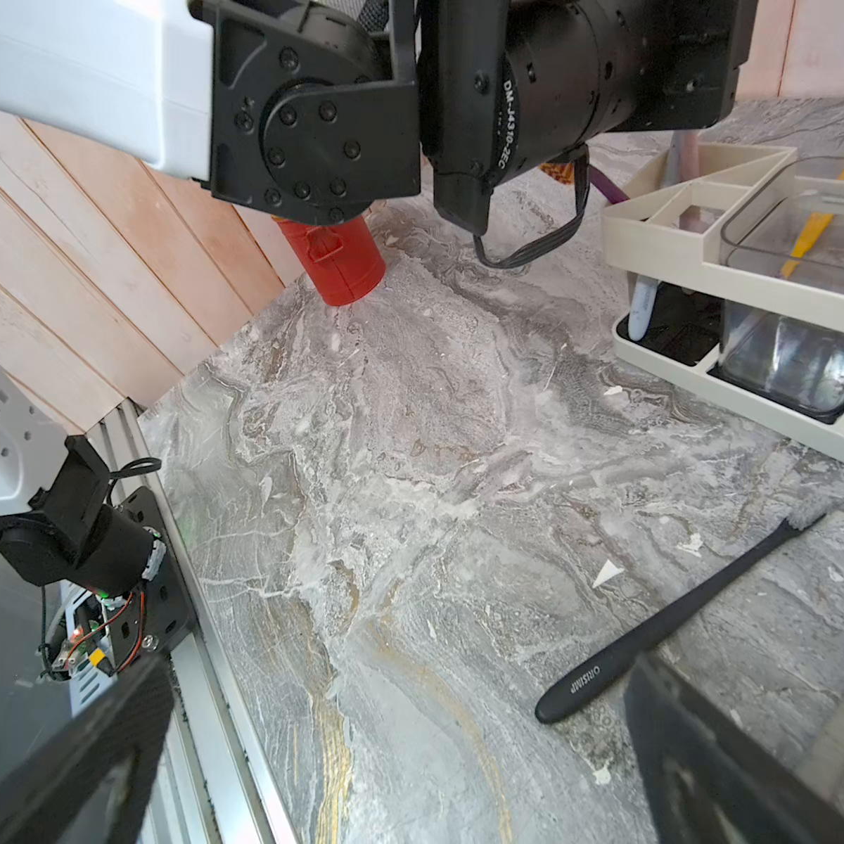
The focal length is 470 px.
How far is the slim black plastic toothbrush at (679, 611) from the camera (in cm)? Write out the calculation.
Actual size ≈ 17.2 cm
Edges: (536, 719), (808, 516)
Size in the image = √((808 − 536)² + (719 − 516)²) = 339 px
Depth = focal length × actual size ÷ size in the image = 470 × 17.2 ÷ 339 = 23.8 cm
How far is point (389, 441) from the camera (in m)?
0.422
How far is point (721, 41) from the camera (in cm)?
19.3
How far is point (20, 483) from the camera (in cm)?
31.1
